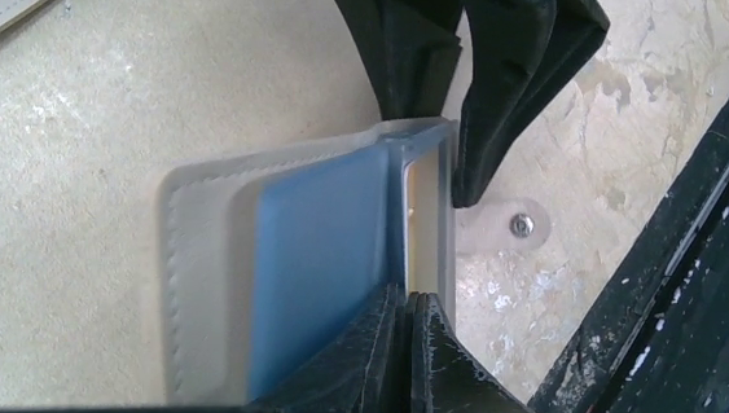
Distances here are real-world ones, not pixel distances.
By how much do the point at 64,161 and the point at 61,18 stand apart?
0.05 m

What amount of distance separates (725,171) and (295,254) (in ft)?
1.03

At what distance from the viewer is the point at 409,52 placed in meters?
0.17

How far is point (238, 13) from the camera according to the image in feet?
0.77

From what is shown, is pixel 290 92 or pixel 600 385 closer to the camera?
pixel 290 92

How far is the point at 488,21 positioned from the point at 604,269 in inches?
7.28

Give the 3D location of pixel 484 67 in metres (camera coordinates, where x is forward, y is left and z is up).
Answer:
(0.148, -0.033, 0.037)

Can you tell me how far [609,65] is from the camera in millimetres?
301

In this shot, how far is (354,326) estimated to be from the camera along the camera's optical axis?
0.367ft

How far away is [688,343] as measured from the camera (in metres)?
0.27

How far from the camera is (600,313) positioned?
0.27 m

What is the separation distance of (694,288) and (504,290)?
0.399ft

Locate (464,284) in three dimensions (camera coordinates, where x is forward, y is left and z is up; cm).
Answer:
(24.2, -4.4, -3.4)

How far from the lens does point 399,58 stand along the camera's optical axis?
0.555ft

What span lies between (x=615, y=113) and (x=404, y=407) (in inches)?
10.16

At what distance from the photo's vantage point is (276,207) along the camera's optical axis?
10.5 centimetres

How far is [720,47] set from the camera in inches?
13.41

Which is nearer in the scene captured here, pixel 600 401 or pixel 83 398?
pixel 83 398

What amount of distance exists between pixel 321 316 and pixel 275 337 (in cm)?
1.4

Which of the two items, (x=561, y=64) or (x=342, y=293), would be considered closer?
(x=342, y=293)

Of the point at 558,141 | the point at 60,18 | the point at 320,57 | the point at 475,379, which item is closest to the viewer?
the point at 475,379

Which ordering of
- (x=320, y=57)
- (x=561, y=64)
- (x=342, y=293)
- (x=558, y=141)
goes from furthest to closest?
1. (x=558, y=141)
2. (x=320, y=57)
3. (x=561, y=64)
4. (x=342, y=293)

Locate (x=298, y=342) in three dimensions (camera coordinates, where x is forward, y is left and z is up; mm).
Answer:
(110, 12, -26)
